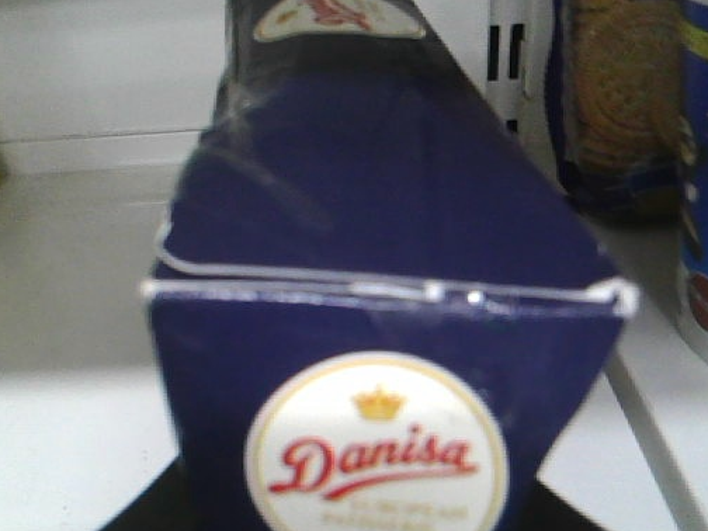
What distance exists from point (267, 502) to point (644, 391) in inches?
6.54

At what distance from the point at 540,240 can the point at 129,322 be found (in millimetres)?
222

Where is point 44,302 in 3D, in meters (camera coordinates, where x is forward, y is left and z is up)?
(0.274, 0.124, -0.015)

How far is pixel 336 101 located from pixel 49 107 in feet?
1.071

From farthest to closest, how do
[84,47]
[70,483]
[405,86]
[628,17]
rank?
[84,47] → [628,17] → [70,483] → [405,86]

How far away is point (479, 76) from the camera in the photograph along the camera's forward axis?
35.7 centimetres

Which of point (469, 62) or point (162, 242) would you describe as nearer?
point (162, 242)

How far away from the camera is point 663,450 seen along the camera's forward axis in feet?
0.622

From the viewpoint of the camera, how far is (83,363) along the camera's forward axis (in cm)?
24.1

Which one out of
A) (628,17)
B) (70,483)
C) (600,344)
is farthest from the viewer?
(628,17)

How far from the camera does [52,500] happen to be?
19.2cm

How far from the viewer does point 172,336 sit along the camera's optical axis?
2.27 inches

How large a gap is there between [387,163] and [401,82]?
21 millimetres

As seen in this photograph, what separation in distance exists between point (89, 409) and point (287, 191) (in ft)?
0.592

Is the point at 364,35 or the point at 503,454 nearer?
the point at 503,454

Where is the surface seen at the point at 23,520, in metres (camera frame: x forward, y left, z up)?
(0.186, 0.090, -0.070)

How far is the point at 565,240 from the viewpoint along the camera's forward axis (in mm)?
64

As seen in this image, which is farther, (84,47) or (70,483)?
(84,47)

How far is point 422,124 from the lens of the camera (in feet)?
0.258

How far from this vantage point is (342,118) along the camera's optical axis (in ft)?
0.260

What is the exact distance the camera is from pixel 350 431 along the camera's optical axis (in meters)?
0.060

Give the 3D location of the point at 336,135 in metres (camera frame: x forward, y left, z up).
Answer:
(0.076, 0.002, 0.014)

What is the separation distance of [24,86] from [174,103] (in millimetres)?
77
